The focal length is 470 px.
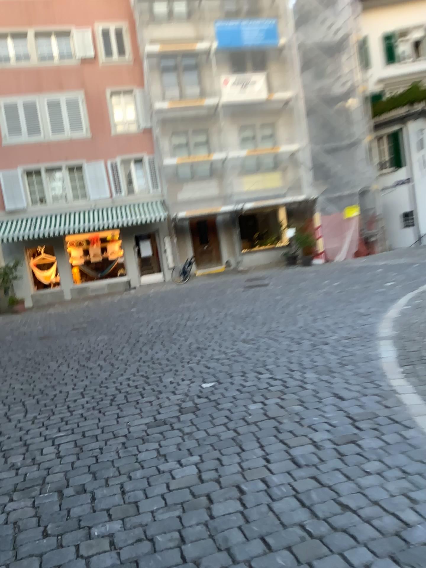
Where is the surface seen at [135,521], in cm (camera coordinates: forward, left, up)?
(238, 39, -123)

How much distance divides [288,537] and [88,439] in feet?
6.17

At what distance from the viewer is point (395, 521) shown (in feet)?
6.94

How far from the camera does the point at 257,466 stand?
2779 mm

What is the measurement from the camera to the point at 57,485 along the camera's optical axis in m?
2.85

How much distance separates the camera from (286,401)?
378cm

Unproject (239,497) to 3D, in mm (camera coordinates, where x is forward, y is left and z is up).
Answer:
(2471, -145, -1149)

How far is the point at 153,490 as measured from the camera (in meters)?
2.66

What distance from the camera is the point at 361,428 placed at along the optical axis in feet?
10.2

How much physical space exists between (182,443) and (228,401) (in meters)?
0.81

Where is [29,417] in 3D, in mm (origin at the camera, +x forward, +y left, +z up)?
(4160, 1616, -1230)

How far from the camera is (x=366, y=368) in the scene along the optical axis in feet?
14.4

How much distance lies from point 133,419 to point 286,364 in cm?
176

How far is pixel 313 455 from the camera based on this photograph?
283 centimetres

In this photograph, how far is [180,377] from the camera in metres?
4.83
